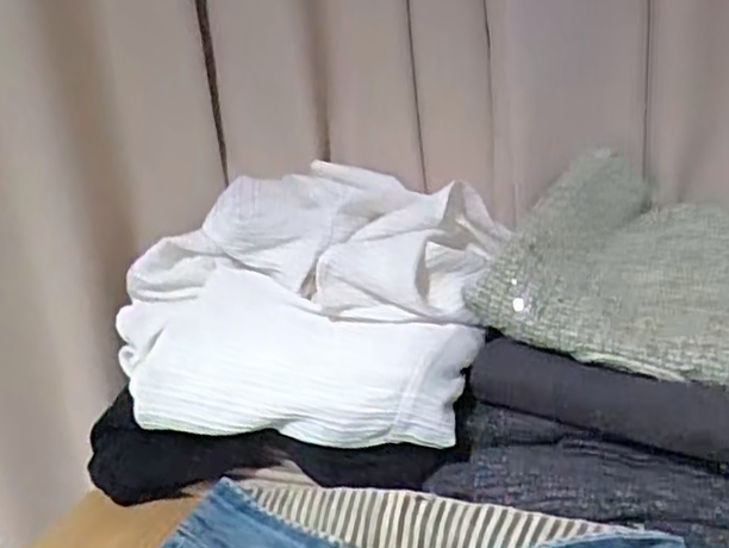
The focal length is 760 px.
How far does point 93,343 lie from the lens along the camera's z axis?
854 millimetres

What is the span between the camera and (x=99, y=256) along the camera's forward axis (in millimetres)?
798

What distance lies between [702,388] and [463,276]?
0.194m

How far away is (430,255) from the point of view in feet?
1.978

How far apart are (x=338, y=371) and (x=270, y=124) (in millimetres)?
297

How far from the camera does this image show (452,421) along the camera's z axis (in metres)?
0.574

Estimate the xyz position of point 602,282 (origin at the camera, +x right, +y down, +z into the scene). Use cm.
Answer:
(19.2, 0.7, 61.5)

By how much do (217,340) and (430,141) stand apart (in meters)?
0.361

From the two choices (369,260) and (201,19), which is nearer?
(369,260)

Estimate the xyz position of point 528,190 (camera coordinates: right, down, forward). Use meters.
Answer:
(0.209, -0.107, 0.970)

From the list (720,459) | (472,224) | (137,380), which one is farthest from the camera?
(472,224)

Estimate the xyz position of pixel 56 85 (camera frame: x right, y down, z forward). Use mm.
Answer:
(-327, -200, 806)

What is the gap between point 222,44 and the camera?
714 mm

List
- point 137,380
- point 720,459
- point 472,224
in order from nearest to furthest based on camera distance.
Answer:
1. point 720,459
2. point 137,380
3. point 472,224

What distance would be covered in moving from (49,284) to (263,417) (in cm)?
36.9

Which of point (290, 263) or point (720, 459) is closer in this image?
point (720, 459)

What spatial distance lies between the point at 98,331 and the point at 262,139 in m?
0.286

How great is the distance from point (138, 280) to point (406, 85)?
295 mm

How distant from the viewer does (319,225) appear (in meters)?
0.606

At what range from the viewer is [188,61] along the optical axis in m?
0.724

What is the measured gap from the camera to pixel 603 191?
0.641 meters

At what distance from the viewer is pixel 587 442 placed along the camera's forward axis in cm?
55.7
